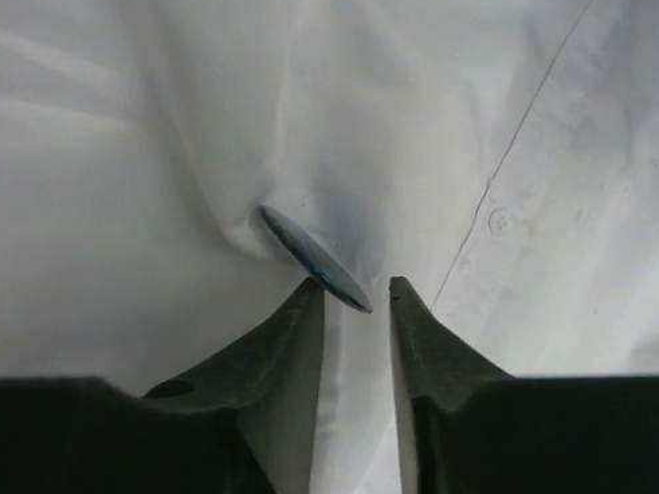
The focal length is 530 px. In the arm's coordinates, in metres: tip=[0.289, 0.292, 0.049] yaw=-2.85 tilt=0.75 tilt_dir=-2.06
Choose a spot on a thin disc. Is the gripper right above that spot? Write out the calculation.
Thin disc: pixel (306, 250)
Spot straight below the gripper: (334, 273)
Gap right in the image ≈ -0.009 m
Gap up in the image ≈ 0.010 m
Image right, in the arm's axes = (cos(yaw), sin(yaw)) = (cos(-2.85), sin(-2.85)) = (-0.958, -0.287)
Image up, in the arm's axes = (-sin(yaw), cos(yaw)) = (0.287, -0.958)
Move = gap right * image right + gap up * image up = -0.009 * (-0.958, -0.287) + 0.010 * (0.287, -0.958) = (0.011, -0.007) m
Target = tip + move = (0.289, 0.292) + (0.011, -0.007) = (0.300, 0.285) m
Length of the move = sqrt(0.011^2 + (-0.007)^2) = 0.013 m
Lined up (within 0.02 m)? 0.013 < 0.02, so yes
